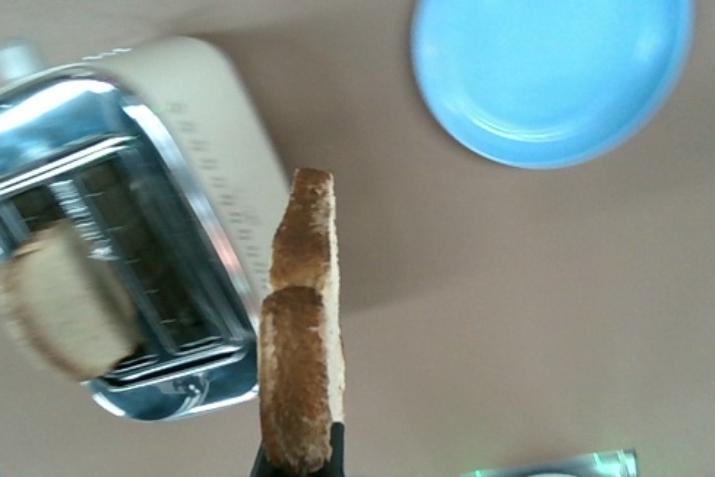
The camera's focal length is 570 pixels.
true length of the bread slice located at (62, 300) = 10 cm
the bread slice located at (62, 300) vs the blue plate located at (551, 29) farther = The blue plate
